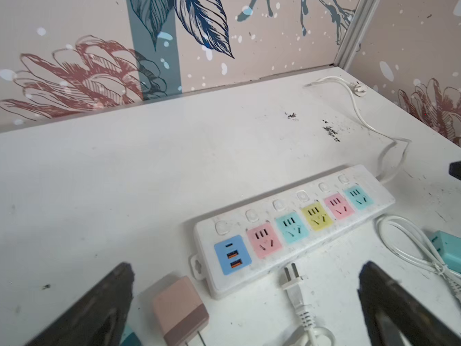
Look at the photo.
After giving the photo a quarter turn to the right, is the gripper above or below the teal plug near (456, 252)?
above
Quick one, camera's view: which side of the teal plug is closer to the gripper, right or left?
left
